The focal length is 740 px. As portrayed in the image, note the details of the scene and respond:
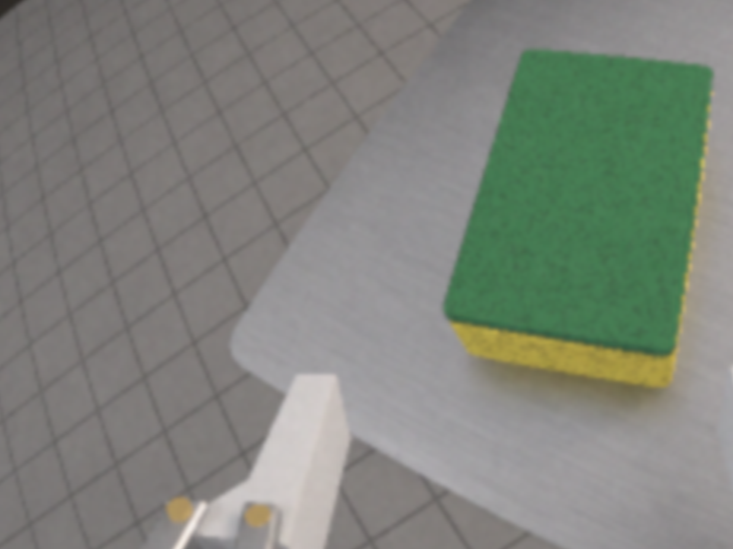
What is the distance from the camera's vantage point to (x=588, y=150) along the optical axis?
0.238 metres

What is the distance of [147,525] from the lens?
0.274 metres

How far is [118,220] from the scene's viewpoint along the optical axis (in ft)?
1.152

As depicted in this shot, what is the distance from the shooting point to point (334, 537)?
24.8 centimetres

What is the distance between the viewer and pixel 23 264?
0.362m

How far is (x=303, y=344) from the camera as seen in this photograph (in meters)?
0.285

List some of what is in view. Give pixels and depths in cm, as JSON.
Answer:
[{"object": "sponge", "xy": [585, 217], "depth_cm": 22.8}]

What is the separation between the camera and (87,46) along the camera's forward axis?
434 millimetres

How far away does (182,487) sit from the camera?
276 millimetres
